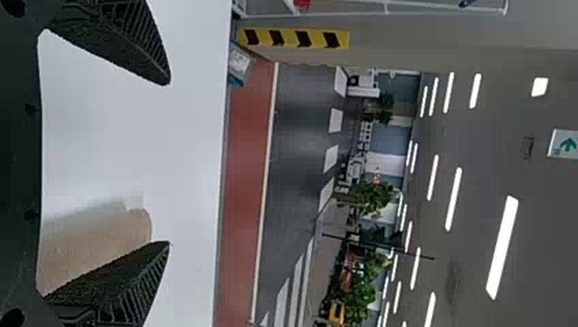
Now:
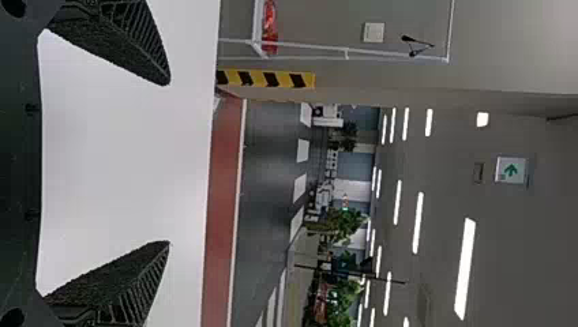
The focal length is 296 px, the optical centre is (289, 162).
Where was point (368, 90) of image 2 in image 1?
[409, 50]
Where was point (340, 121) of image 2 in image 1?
[376, 92]
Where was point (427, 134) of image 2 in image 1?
[471, 105]
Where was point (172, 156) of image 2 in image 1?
[179, 85]
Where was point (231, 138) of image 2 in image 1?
[261, 103]
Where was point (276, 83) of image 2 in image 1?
[308, 43]
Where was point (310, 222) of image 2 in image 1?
[340, 194]
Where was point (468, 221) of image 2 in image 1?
[510, 199]
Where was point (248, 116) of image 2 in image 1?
[280, 81]
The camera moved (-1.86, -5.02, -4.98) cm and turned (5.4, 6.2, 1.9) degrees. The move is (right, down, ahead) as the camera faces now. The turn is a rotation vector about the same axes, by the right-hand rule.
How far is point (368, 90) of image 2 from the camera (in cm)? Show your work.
In image 1: (409, 50)
Lens distortion: small
Without the rotation = (409, 50) rotated by (-5.4, -6.2, -1.9) degrees = (367, 81)
Disparity in y = 81 - 90 = -9 px, too small to triangulate
Depth by eye ≈ 204.7 cm
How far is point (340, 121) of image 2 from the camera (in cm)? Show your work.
In image 1: (376, 92)
Lens distortion: small
Without the rotation = (376, 92) rotated by (-5.4, -6.2, -1.9) degrees = (339, 120)
Disparity in x = 339 - 340 = -1 px, too small to triangulate
Depth by eye ≈ 911.2 cm
